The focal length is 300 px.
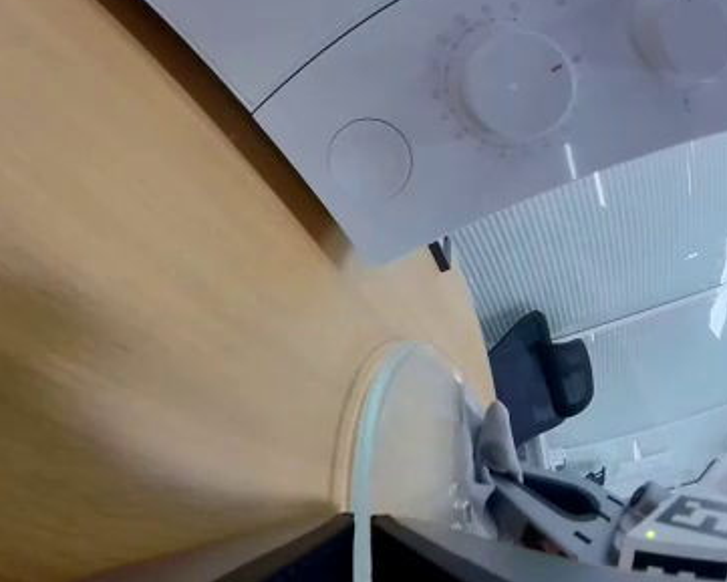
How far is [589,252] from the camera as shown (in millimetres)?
863

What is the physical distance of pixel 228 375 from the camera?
9.1 cm

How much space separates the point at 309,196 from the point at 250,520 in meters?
0.169

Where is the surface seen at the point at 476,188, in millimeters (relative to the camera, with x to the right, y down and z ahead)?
(51, -48, 138)

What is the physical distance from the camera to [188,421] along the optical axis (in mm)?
72

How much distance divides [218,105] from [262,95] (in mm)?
38

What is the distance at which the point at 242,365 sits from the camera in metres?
0.097

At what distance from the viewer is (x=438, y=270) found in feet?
1.371

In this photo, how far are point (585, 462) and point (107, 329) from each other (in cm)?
241.7

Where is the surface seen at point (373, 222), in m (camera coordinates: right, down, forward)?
(0.005, -0.034, 0.155)

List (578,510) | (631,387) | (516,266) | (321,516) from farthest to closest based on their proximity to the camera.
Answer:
(631,387) → (516,266) → (578,510) → (321,516)

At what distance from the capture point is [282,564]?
53mm

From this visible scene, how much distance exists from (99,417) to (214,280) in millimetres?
59

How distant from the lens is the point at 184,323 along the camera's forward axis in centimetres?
8.6

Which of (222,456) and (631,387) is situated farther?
(631,387)

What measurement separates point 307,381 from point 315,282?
5.3 centimetres

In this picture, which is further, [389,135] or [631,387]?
[631,387]

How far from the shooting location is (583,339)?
1.038 metres

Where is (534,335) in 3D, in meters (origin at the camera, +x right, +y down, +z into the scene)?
(0.594, 0.131, 0.977)

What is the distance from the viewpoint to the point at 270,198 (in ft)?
0.496

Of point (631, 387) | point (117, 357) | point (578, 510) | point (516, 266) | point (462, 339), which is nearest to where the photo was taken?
point (117, 357)

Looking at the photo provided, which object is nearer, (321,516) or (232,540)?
(232,540)

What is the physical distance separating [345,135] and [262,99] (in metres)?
0.040
